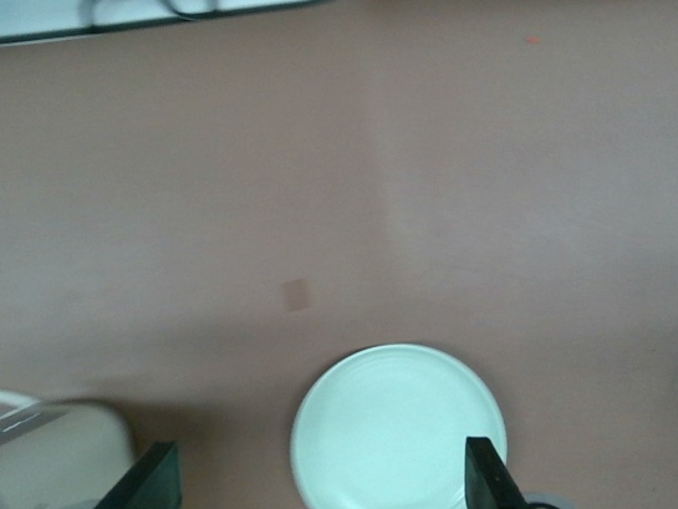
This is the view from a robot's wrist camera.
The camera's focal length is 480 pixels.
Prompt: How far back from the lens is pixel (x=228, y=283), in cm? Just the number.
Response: 48.1

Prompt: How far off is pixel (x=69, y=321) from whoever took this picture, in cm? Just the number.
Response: 48.9

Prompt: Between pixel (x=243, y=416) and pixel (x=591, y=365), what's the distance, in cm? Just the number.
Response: 34.7

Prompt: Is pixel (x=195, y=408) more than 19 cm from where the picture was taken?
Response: yes

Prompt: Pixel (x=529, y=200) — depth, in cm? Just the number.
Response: 46.6

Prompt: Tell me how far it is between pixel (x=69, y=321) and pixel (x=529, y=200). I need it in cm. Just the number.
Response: 47.3

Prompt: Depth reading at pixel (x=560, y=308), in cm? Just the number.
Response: 46.2

